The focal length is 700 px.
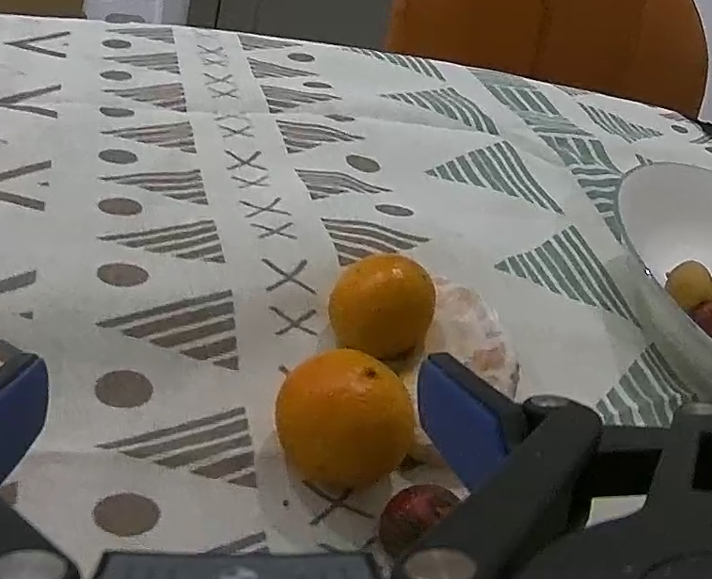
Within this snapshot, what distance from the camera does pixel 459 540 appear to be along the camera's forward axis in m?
0.072

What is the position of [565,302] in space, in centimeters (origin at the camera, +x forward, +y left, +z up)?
(30.9, -9.5, -0.8)

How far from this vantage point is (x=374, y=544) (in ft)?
0.651

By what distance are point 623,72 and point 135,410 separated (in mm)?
812

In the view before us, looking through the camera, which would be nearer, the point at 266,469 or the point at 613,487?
the point at 613,487

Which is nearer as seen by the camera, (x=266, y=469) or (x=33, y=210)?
(x=266, y=469)

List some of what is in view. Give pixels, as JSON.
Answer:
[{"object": "small red fruit", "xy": [418, 516]}]

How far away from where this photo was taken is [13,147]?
29.6 centimetres

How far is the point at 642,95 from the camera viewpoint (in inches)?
32.85

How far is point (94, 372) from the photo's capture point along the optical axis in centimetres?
21.7

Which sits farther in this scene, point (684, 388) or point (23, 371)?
point (684, 388)

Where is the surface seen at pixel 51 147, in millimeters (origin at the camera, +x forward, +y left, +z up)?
(304, 143, 66)

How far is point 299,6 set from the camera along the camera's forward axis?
1.619 m

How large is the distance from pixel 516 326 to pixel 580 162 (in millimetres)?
181

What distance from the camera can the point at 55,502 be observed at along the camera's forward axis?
17.9cm

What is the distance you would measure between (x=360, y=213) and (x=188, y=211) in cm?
7.7

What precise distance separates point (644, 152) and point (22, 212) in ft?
1.359

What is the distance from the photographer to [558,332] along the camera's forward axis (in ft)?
0.957
